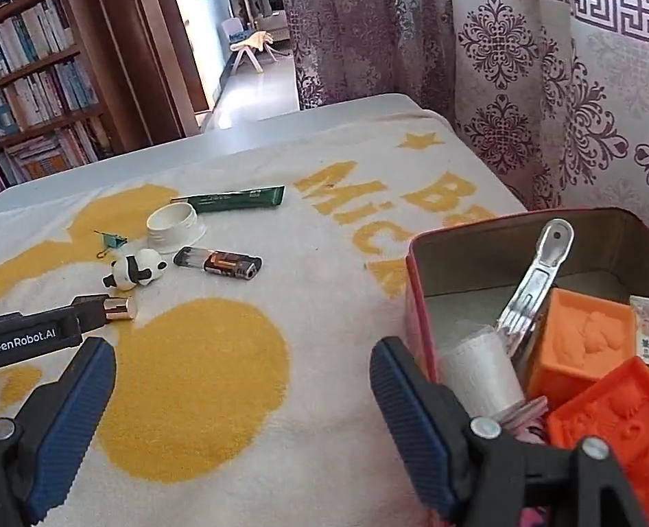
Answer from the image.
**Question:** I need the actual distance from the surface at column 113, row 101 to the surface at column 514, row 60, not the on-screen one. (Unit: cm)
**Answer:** ~135.2cm

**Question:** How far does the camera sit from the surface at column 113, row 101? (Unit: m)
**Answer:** ~1.320m

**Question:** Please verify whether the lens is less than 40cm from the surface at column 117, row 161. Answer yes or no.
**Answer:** No

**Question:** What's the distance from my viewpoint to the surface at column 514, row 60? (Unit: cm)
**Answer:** ~53.4cm

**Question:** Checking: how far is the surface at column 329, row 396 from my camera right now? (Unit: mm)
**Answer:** ~243mm

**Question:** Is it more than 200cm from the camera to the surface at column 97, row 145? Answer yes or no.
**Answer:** No

